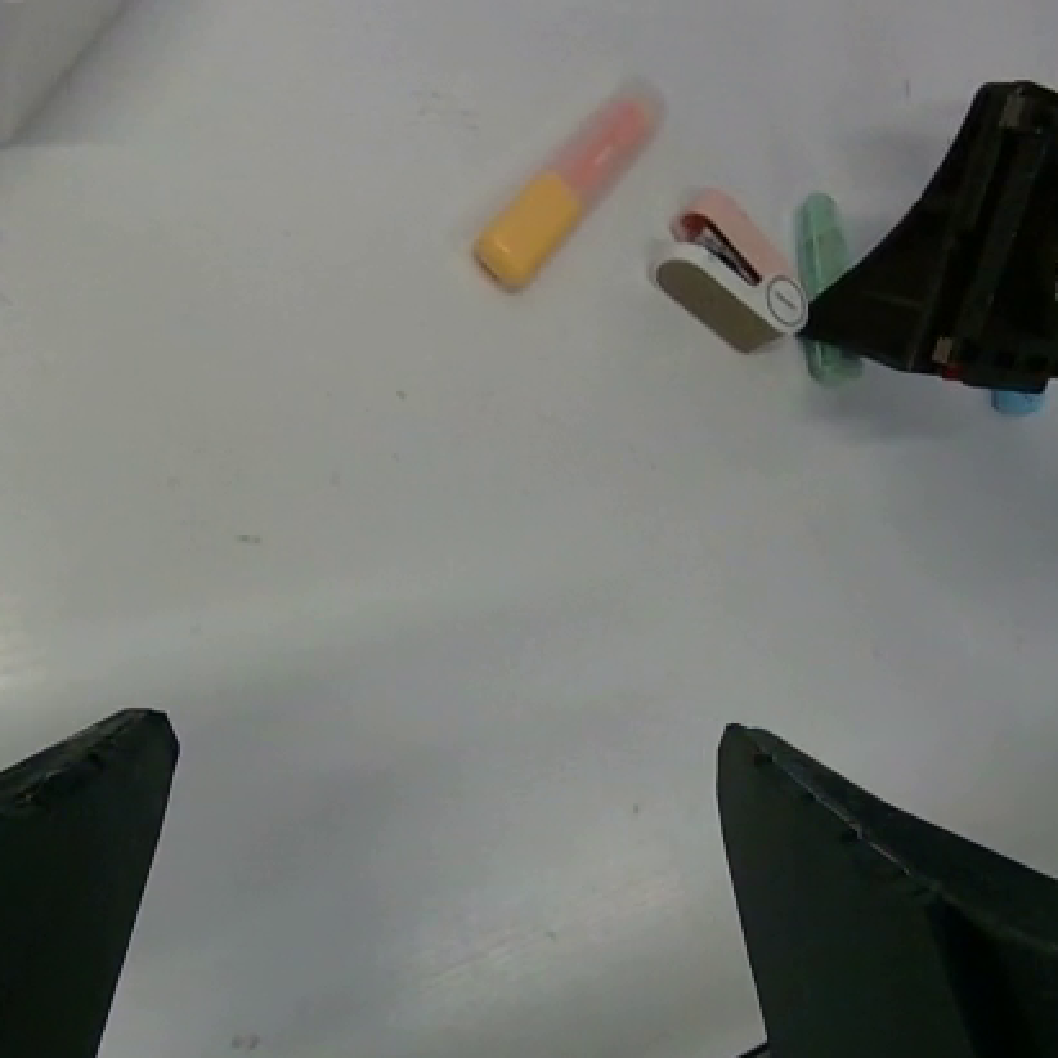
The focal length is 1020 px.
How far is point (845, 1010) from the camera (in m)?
0.10
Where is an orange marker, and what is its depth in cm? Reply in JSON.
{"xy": [539, 220], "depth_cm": 37.3}
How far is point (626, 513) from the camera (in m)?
0.40
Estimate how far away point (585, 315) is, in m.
0.40
